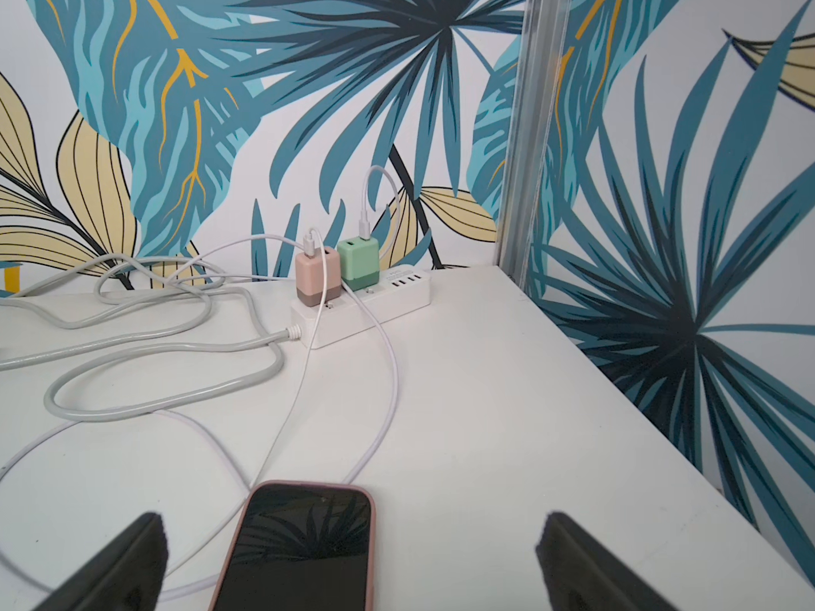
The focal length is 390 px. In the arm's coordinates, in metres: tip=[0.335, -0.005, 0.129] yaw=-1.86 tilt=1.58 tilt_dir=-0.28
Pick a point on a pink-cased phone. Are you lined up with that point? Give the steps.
Pink-cased phone: pixel (303, 567)
Where the gripper would land, going straight down: below the picture
Error right in the picture ≈ -0.032 m
Error up in the picture ≈ 0.061 m
Picture right, in the arm's axes = (cos(yaw), sin(yaw)) = (cos(-1.86), sin(-1.86)) = (-0.285, -0.958)
Picture up, in the arm's axes = (-sin(yaw), cos(yaw)) = (0.958, -0.285)
Move = error right * picture right + error up * picture up = -0.032 * (-0.285, -0.958) + 0.061 * (0.958, -0.285) = (0.068, 0.013) m
New position = tip + move = (0.335, -0.005) + (0.068, 0.013) = (0.403, 0.008) m
Distance to move = sqrt(0.068^2 + 0.013^2) = 0.069 m
Lined up (within 0.02 m)? 0.069 >= 0.02, so no
